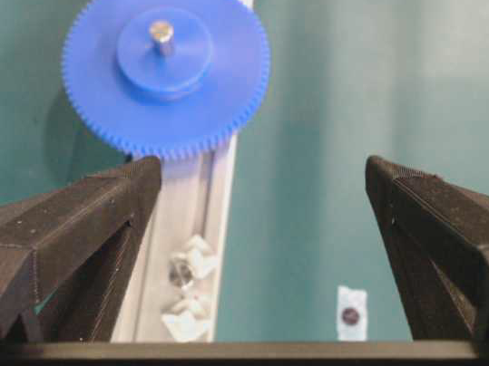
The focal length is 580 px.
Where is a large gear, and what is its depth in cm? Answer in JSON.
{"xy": [170, 106], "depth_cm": 34.2}
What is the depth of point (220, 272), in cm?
36.3
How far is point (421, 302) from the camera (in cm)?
13.0
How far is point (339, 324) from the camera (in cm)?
36.1
